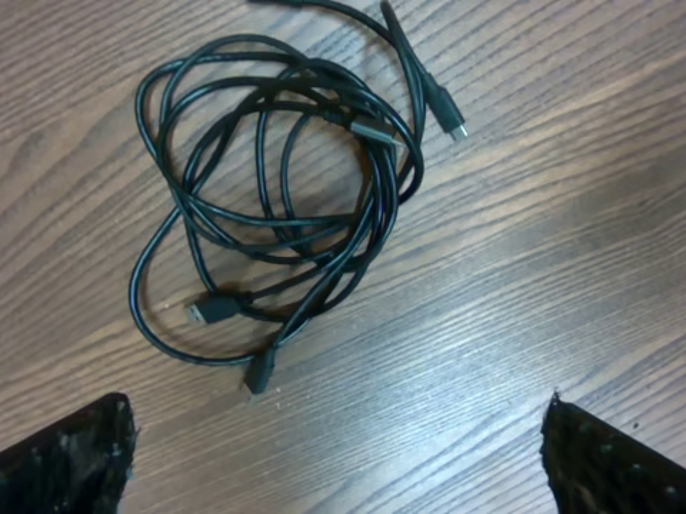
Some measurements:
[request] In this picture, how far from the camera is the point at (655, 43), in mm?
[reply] 258 millimeters
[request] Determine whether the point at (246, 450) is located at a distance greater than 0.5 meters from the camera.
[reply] No
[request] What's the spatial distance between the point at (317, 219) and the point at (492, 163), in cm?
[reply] 10.7 centimeters
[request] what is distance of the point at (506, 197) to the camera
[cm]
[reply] 27.5 centimeters
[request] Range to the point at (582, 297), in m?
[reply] 0.289 meters
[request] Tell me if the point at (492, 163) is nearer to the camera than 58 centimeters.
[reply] Yes
